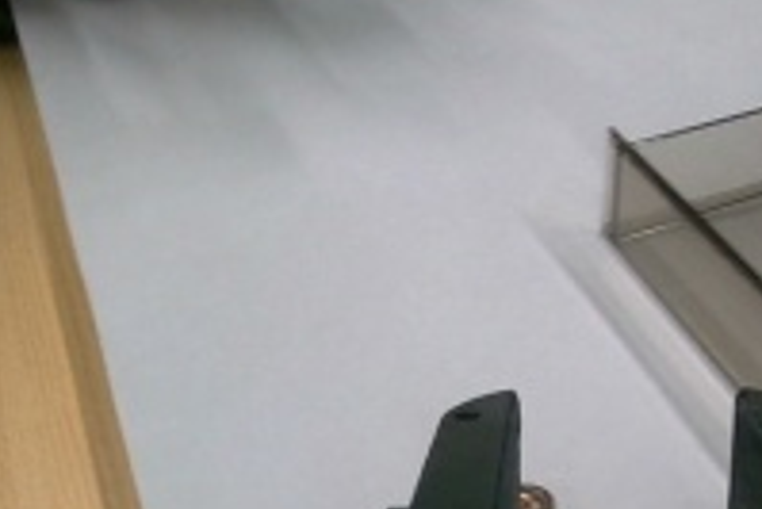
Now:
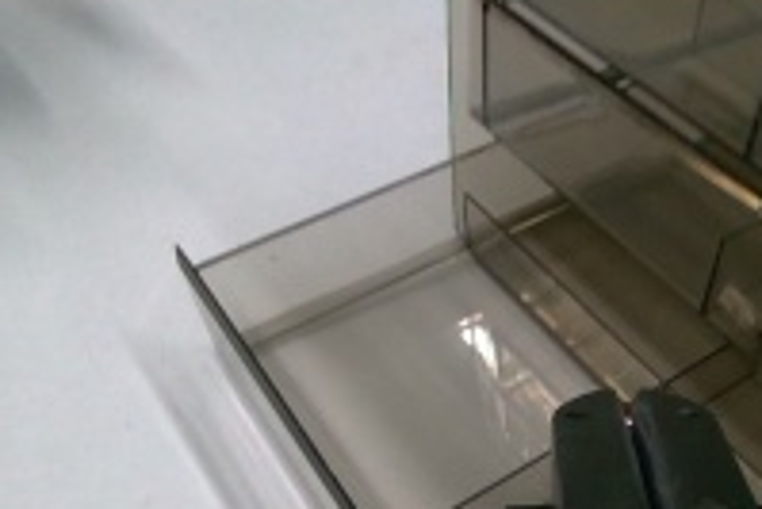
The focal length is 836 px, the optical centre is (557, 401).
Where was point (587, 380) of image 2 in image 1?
out of view
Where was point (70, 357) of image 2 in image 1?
[479, 222]
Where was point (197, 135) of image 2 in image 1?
[556, 73]
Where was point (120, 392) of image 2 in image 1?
[524, 252]
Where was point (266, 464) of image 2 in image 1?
[652, 321]
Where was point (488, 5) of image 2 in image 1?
out of view
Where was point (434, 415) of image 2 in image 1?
out of view
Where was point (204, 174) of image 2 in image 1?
[567, 102]
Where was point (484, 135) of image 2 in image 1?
out of view
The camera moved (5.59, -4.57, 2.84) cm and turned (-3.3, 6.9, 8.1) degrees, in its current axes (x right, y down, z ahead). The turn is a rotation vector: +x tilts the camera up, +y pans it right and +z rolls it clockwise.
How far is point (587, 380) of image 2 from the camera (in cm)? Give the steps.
Same point in image 1: out of view, so can't triangulate
Depth by eye ≈ 19.3 cm
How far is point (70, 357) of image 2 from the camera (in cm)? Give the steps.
Same point in image 1: (479, 222)
Lens distortion: small
With the camera's turn undone = (479, 222) rotated by (3.3, -6.9, -8.1) degrees = (345, 187)
Parallax in x = 345 - 70 = 275 px
Pixels from centre = 345 - 557 = -212 px
Depth = (focal length · move right - pixels from centre · move ahead) / parallax = (836 · 5.59 - (-212) · 2.84) / 275 = (4673.24 - (-602.08)) / 275 = 5275.32 / 275 = 19.2 cm
